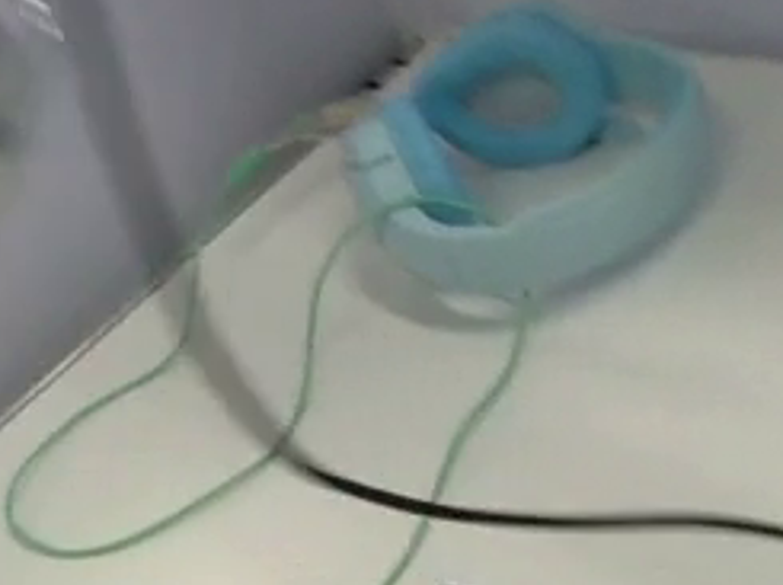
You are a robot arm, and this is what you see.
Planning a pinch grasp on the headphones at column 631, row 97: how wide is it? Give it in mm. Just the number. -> 184
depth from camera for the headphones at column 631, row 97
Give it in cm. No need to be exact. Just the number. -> 71
